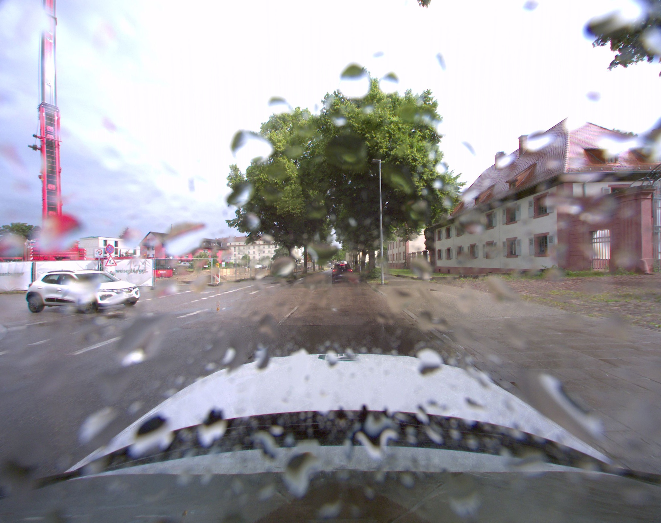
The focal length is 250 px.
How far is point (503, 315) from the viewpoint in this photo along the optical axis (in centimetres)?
636

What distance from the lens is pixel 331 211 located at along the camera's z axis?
117 feet

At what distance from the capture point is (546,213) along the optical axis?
18194 millimetres

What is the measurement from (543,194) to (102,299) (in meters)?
26.5

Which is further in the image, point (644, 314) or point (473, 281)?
point (473, 281)

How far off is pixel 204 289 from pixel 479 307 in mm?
15575

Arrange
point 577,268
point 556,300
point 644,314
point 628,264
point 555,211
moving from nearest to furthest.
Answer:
point 644,314, point 556,300, point 628,264, point 577,268, point 555,211

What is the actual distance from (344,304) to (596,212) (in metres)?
17.1

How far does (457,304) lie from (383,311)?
266 centimetres

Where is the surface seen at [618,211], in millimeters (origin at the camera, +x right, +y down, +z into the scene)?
(15720, -2627, 13702)

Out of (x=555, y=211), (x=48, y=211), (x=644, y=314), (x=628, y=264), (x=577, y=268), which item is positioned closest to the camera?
(x=644, y=314)

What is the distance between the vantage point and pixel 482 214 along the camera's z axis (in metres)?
26.4

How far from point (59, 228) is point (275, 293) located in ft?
82.1

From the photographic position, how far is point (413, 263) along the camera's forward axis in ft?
169

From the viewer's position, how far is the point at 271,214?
80.7 ft

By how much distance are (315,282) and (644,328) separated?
676 inches

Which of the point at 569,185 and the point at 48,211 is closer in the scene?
the point at 569,185

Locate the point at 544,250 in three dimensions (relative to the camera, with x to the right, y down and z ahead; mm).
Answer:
(16010, -754, 18957)

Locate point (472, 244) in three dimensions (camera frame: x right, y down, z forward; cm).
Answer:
(1582, -183, 2852)

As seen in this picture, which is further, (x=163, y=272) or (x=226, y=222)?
(x=226, y=222)

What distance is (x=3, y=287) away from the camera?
604 inches

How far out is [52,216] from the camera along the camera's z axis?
22657 millimetres

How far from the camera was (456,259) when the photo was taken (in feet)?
107
